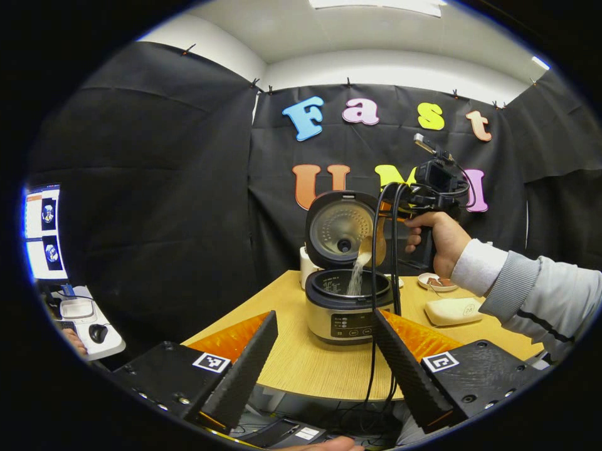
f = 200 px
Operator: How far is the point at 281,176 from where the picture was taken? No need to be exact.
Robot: ~108 cm.
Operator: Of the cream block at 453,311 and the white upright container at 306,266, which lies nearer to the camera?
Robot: The cream block.
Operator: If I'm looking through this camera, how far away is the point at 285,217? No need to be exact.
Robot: ~106 cm.
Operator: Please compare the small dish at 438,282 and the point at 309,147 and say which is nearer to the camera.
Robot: The small dish at 438,282.
